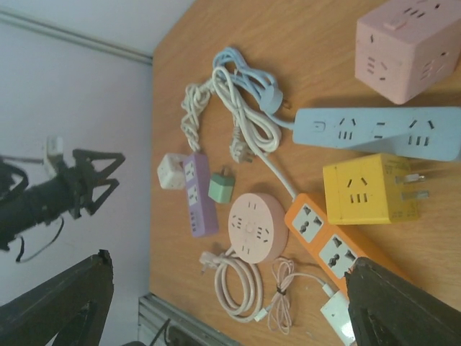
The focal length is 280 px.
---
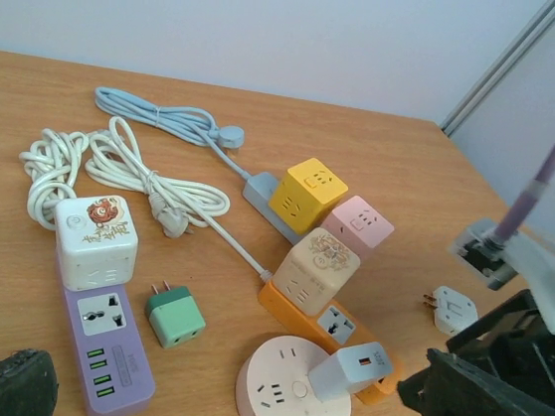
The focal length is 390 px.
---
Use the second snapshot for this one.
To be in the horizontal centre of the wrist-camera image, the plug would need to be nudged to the right.
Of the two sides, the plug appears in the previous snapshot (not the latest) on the right.
